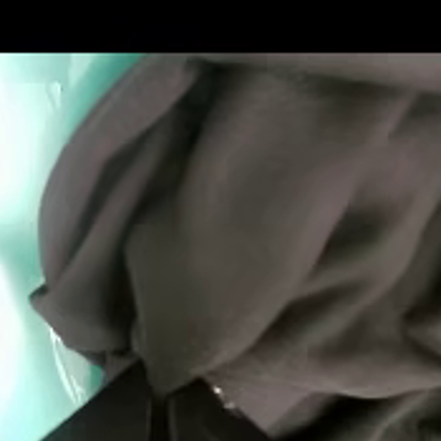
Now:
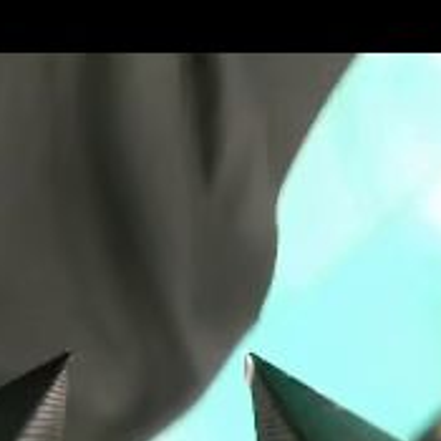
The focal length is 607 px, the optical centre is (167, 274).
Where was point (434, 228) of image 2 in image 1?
out of view
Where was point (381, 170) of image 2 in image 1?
out of view
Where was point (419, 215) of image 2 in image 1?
out of view
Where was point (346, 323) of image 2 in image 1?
out of view
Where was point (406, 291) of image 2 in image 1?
out of view
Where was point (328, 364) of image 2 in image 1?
out of view
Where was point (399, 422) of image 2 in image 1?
out of view
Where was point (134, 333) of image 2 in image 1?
out of view
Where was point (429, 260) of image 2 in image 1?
out of view
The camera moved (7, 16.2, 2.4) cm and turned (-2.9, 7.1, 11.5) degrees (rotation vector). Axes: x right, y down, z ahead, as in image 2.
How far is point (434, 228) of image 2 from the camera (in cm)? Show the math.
Same point in image 1: out of view, so can't triangulate
Depth by eye ≈ 37.9 cm
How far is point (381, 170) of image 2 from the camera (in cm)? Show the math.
Same point in image 1: out of view, so can't triangulate
Depth by eye ≈ 34.9 cm
